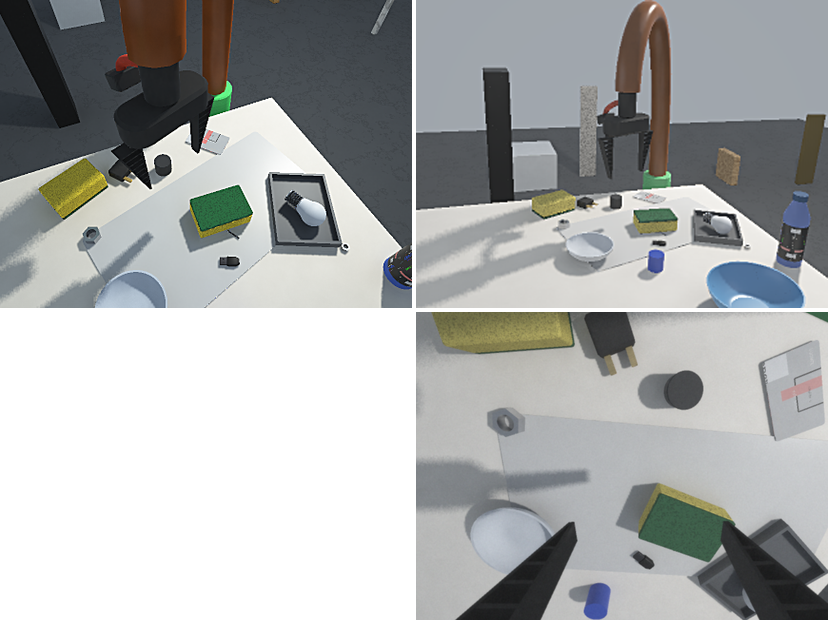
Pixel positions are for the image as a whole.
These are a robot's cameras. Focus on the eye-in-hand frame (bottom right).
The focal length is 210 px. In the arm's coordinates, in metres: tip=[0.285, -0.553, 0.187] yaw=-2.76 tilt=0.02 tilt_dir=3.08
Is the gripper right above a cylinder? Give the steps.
Cylinder: at (683, 390)
Where the gripper would land: (645, 466)
Offset right in the image ~ 0.035 m
Offset up in the image ~ 0.083 m
Image right, in the arm's axes = (cos(yaw), sin(yaw)) = (cos(-2.76), sin(-2.76)) = (-0.928, -0.372)
Image up, in the arm's axes = (-sin(yaw), cos(yaw)) = (0.372, -0.928)
Move = offset right * image right + offset up * image up = 0.035 * (-0.928, -0.372) + 0.083 * (0.372, -0.928) = (-0.002, -0.090) m
Goal = tip + move = (0.285, -0.553) + (-0.002, -0.090) = (0.283, -0.643) m
Length of the move = sqrt((-0.002)**2 + (-0.090)**2) = 0.090 m
Lined up (within 0.02 m)? 0.090 >= 0.02, so no
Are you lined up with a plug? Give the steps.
Plug: at (611, 332)
Where the gripper would land: (645, 466)
Offset right in the image ~ -0.030 m
Offset up in the image ~ 0.130 m
Image right, in the arm's axes = (cos(yaw), sin(yaw)) = (cos(-2.76), sin(-2.76)) = (-0.928, -0.372)
Image up, in the arm's axes = (-sin(yaw), cos(yaw)) = (0.372, -0.928)
Move = offset right * image right + offset up * image up = -0.030 * (-0.928, -0.372) + 0.130 * (0.372, -0.928) = (0.076, -0.109) m
Goal = tip + move = (0.285, -0.553) + (0.076, -0.109) = (0.361, -0.662) m
Length of the move = sqrt(0.076**2 + (-0.109)**2) = 0.133 m
Lined up (within 0.02 m)? 0.133 >= 0.02, so no
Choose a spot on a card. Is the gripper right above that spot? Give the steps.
Card: at (795, 391)
Where the gripper would land: (645, 466)
Offset right in the image ~ 0.157 m
Offset up in the image ~ 0.082 m
Image right, in the arm's axes = (cos(yaw), sin(yaw)) = (cos(-2.76), sin(-2.76)) = (-0.928, -0.372)
Image up, in the arm's axes = (-sin(yaw), cos(yaw)) = (0.372, -0.928)
Move = offset right * image right + offset up * image up = 0.157 * (-0.928, -0.372) + 0.082 * (0.372, -0.928) = (-0.115, -0.135) m
Goal = tip + move = (0.285, -0.553) + (-0.115, -0.135) = (0.170, -0.688) m
Length of the move = sqrt((-0.115)**2 + (-0.135)**2) = 0.177 m
Lined up (within 0.02 m)? 0.177 >= 0.02, so no
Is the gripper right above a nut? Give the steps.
Nut: at (502, 424)
Where the gripper would land: (645, 466)
Offset right in the image ~ -0.152 m
Offset up in the image ~ 0.051 m
Image right, in the arm's axes = (cos(yaw), sin(yaw)) = (cos(-2.76), sin(-2.76)) = (-0.928, -0.372)
Image up, in the arm's axes = (-sin(yaw), cos(yaw)) = (0.372, -0.928)
Move = offset right * image right + offset up * image up = -0.152 * (-0.928, -0.372) + 0.051 * (0.372, -0.928) = (0.160, 0.009) m
Goal = tip + move = (0.285, -0.553) + (0.160, 0.009) = (0.445, -0.544) m
Length of the move = sqrt(0.160**2 + 0.009**2) = 0.160 m
Lined up (within 0.02 m)? 0.160 >= 0.02, so no
